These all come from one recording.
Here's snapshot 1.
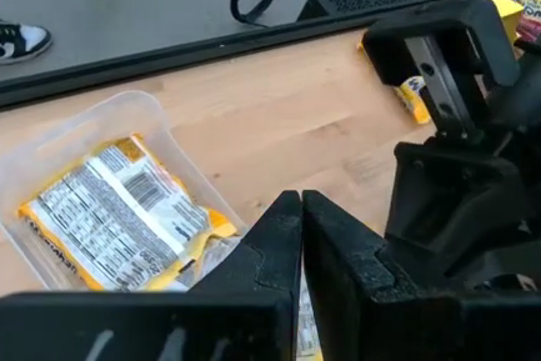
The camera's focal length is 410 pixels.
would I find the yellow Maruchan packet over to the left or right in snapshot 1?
left
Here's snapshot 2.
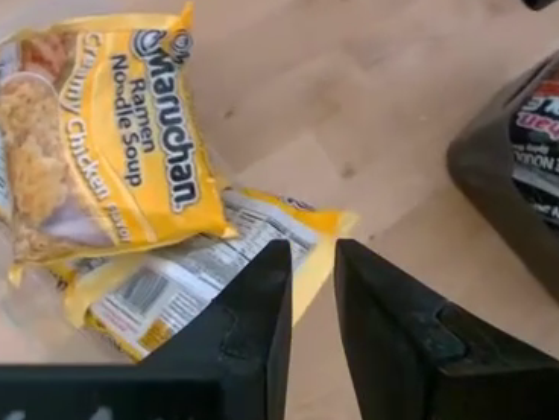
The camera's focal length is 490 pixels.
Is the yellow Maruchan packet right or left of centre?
left
